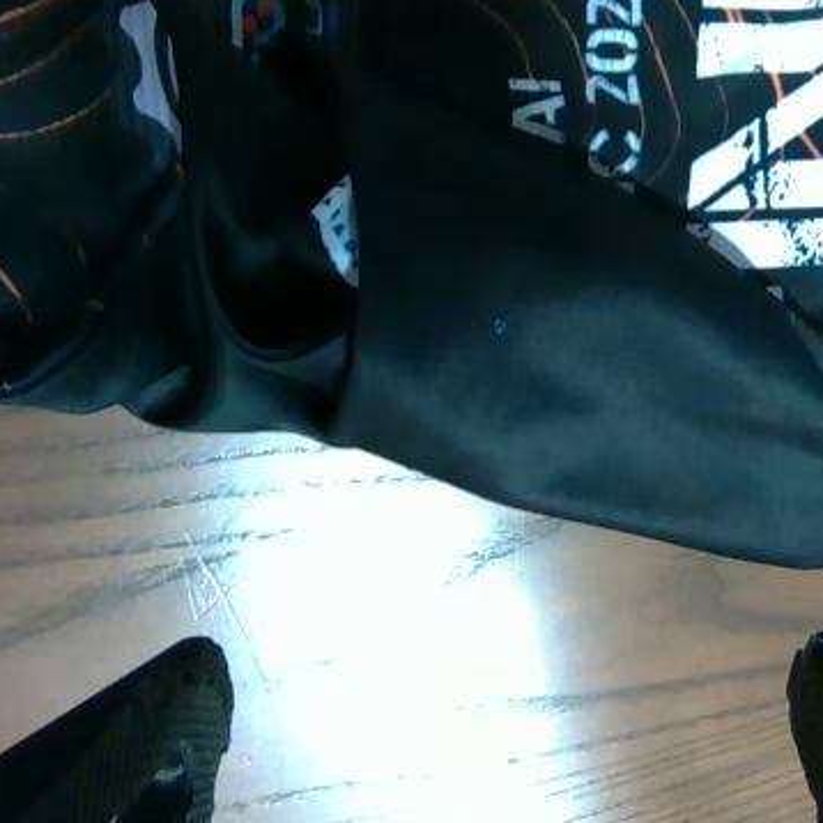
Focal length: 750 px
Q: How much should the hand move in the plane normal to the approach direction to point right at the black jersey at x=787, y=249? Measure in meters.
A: Right 0.067 m, up 0.028 m
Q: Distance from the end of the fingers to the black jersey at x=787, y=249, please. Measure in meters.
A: Approx. 0.131 m
